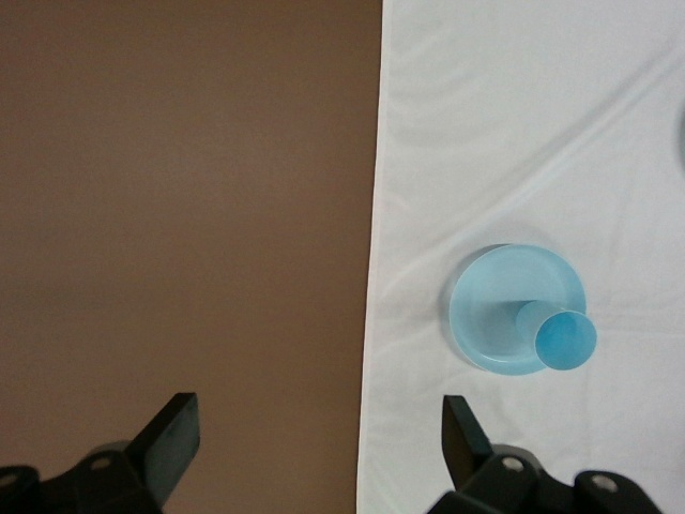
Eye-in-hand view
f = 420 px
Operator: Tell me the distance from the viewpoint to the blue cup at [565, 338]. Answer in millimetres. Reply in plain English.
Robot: Depth: 516 mm.
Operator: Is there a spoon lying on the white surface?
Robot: No, there is no spoon in view.
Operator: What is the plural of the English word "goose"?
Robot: Geese
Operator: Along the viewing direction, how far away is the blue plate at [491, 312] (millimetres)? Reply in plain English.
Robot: The blue plate at [491, 312] sits about 573 mm away.
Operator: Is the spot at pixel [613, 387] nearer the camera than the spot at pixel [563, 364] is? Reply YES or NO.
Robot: NO
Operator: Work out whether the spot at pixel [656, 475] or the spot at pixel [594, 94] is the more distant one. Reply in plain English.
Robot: the spot at pixel [656, 475]
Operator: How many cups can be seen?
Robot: One cup
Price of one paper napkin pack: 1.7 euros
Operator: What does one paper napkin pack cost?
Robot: 1.7 euros
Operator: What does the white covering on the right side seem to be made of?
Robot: It seems to be made of fabric.
